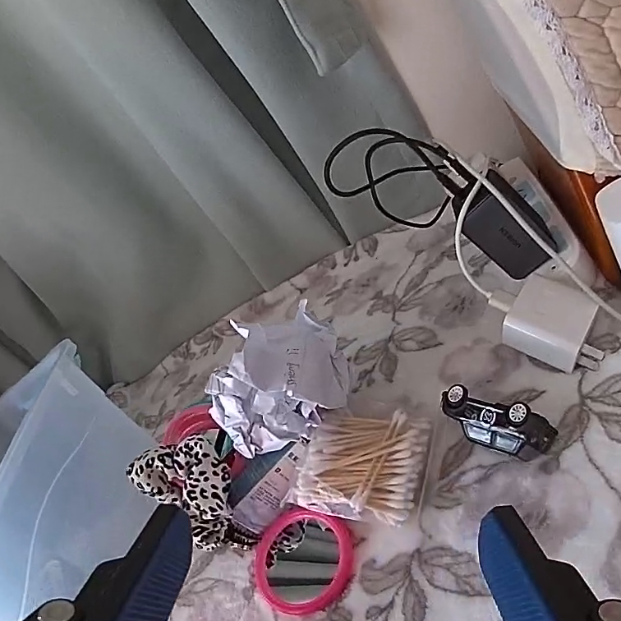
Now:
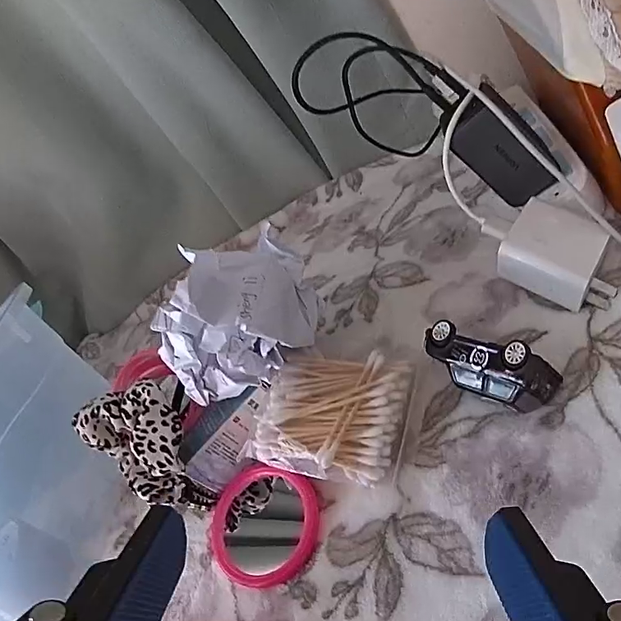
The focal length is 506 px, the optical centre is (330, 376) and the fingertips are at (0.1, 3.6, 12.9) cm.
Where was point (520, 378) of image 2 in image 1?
[522, 433]
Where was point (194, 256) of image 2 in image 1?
[246, 331]
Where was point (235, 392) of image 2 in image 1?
[277, 446]
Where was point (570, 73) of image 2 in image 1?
[565, 163]
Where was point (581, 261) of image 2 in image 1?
[573, 329]
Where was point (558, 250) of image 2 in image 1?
[553, 321]
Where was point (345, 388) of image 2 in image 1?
[374, 443]
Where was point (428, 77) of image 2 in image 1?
[440, 162]
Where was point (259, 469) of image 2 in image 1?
[297, 512]
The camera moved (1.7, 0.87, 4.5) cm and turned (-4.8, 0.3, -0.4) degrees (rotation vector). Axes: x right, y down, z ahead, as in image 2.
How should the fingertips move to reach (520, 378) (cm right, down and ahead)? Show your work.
In image 1: (522, 433)
Lens distortion: too large to triangulate
Depth by eye ≈ 20.9 cm
Right of the camera ≈ 8.3 cm
Down from the camera ≈ 0.1 cm
Offset = (right, down, depth) − fingertips = (8.3, 0.1, 20.9) − (0.1, 3.6, 12.9) = (8.2, -3.5, 8.0) cm
Would the fingertips close on that exact spot? no
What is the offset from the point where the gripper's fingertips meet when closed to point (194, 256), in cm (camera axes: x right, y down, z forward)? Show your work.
In image 1: (246, 331)
Lens distortion: too large to triangulate
Depth by eye ≈ 22.9 cm
Right of the camera ≈ -6.4 cm
Down from the camera ≈ -5.7 cm
Offset = (right, down, depth) − fingertips = (-6.4, -5.7, 22.9) − (0.1, 3.6, 12.9) = (-6.5, -9.3, 10.0) cm
Would the fingertips close on that exact spot? no
